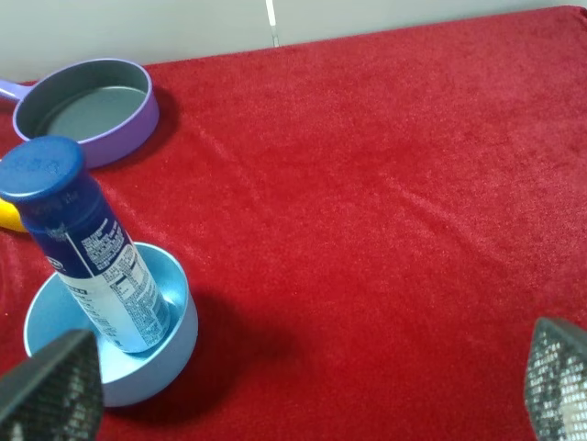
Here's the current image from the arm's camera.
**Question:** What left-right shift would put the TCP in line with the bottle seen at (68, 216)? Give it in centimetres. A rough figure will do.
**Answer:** 13 centimetres left

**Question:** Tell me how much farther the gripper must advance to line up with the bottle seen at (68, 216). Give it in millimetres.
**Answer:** 182 millimetres

